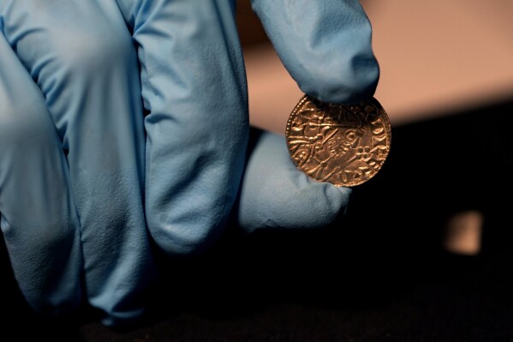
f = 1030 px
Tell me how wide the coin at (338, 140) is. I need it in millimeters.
19 mm
